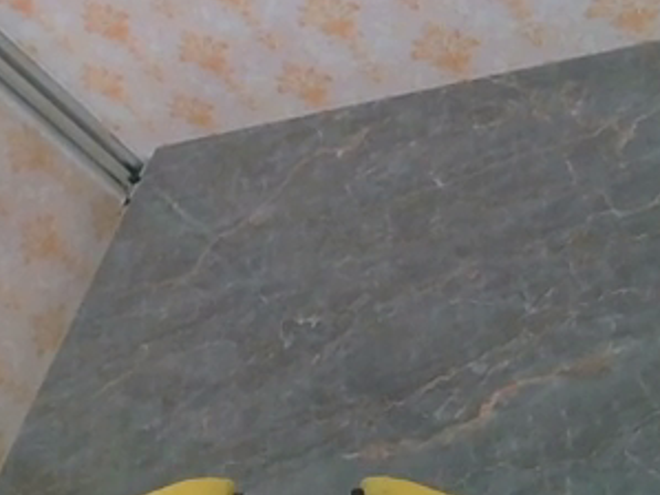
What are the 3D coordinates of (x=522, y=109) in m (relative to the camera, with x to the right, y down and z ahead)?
(0.141, -0.102, 0.638)

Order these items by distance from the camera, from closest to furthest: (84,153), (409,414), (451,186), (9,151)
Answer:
(409,414), (451,186), (9,151), (84,153)

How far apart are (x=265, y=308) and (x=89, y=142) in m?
0.35

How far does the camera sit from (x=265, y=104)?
802 millimetres

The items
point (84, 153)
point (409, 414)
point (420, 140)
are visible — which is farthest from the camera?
point (84, 153)

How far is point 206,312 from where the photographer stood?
712 mm

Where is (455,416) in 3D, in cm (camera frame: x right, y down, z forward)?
(7.4, 10.0, 52.4)

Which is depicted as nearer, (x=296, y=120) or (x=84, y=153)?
(x=296, y=120)

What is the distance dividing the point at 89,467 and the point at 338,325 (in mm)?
238

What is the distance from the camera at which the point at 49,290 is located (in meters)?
0.89

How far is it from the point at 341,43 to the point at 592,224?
26.7cm

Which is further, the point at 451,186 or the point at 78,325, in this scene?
the point at 78,325

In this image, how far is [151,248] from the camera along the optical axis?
0.81 meters

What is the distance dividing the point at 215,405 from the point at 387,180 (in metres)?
0.22

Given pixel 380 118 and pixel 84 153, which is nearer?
pixel 380 118

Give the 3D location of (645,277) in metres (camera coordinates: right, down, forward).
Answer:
(0.181, 0.017, 0.505)

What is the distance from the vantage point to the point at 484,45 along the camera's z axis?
0.66 m

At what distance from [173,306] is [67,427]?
0.13 metres

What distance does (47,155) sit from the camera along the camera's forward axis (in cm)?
89.6

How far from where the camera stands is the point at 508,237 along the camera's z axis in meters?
0.58

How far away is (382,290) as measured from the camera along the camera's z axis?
61.5 cm

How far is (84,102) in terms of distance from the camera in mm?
890

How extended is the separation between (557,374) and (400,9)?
0.993 ft
